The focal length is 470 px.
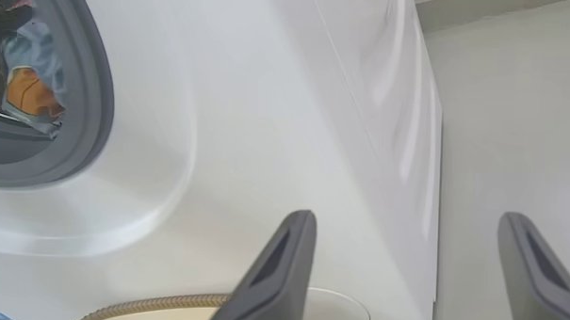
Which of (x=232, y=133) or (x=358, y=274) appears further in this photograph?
(x=358, y=274)

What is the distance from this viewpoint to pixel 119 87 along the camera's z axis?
368 mm

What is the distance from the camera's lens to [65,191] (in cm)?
47.2

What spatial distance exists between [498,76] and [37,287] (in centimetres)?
76.2

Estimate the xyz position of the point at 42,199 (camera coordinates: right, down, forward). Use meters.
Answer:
(-0.222, 0.038, 0.488)

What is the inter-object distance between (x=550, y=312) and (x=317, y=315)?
17.11 inches

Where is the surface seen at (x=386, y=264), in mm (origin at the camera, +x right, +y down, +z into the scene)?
(87, 93, 399)

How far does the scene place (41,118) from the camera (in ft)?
1.52

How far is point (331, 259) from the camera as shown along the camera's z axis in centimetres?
41.1

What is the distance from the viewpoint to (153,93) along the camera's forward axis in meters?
0.36

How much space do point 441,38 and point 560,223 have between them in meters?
0.60

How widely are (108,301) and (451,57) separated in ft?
2.43

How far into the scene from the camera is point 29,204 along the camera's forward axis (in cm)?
49.9

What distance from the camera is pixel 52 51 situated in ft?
1.43

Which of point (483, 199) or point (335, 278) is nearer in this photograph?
point (335, 278)

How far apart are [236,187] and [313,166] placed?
0.07 meters

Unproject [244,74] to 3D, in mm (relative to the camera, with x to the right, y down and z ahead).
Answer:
(-25, -53, 305)

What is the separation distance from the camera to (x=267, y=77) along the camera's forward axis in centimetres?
30.1

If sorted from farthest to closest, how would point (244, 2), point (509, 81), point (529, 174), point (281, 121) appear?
1. point (509, 81)
2. point (529, 174)
3. point (281, 121)
4. point (244, 2)

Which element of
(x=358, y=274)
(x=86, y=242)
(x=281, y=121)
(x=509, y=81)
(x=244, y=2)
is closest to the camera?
(x=244, y=2)

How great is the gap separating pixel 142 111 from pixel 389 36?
0.27 meters

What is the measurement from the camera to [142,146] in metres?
0.40

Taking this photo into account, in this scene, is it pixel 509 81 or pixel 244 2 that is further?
pixel 509 81
